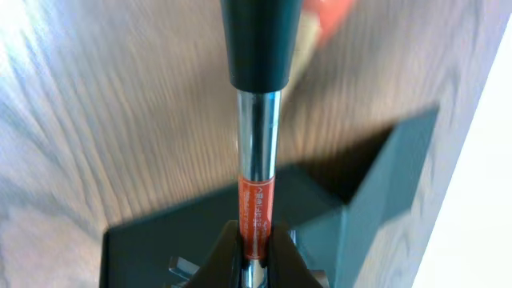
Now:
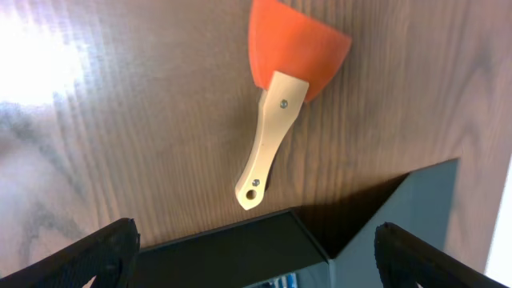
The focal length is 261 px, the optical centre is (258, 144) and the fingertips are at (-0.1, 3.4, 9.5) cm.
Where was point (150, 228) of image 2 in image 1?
[146, 193]
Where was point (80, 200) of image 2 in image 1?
[58, 170]
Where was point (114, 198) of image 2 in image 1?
[101, 166]
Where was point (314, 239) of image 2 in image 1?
[322, 192]
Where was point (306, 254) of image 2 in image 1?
[316, 204]
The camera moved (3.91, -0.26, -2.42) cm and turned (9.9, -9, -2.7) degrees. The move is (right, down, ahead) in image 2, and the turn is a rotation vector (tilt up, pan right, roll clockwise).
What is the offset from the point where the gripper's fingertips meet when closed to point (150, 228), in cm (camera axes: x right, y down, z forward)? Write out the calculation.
Match in image 1: (146, 193)
Lens distortion: small
Without the rotation = (146, 193) rotated by (-9.9, 9, 2.7) degrees = (185, 233)
Parallax in x = 185 − 150 = 35 px
Pixels from centre = 185 − 258 = -73 px
Depth = (focal length × move right − pixels from centre × move ahead) ÷ parallax = (261 × 3.91 − (-73) × (-2.42)) ÷ 35 = (1020.51 − 176.66) ÷ 35 = 843.85 ÷ 35 = 24.1 cm
Right of the camera = (x − centre x) × depth ÷ focal length = (150 − 258) × 24.1 ÷ 261 = -10.0 cm
Down from the camera = (y − centre y) × depth ÷ focal length = (228 − 144) × 24.1 ÷ 261 = 7.8 cm
From the fingertips = (right, down, depth) − fingertips = (-10.0, 7.8, 24.1) − (-0.1, 3.4, 9.5) = (-9.9, 4.4, 14.6) cm
Between the fingers? no
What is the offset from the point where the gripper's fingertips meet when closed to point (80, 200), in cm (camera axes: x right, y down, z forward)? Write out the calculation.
Match in image 1: (58, 170)
Lens distortion: small
Without the rotation = (58, 170) rotated by (-9.9, 9, 2.7) degrees = (110, 204)
Parallax in x = 110 − 80 = 30 px
Pixels from centre = 110 − 258 = -148 px
Depth = (focal length × move right − pixels from centre × move ahead) ÷ parallax = (261 × 3.91 − (-148) × (-2.42)) ÷ 30 = (1020.51 − 358.16) ÷ 30 = 662.35 ÷ 30 = 22.1 cm
Right of the camera ≈ -15.3 cm
Down from the camera ≈ 4.8 cm
From the fingertips = (right, down, depth) − fingertips = (-15.3, 4.8, 22.1) − (-0.1, 3.4, 9.5) = (-15.2, 1.4, 12.6) cm
Between the fingers? no
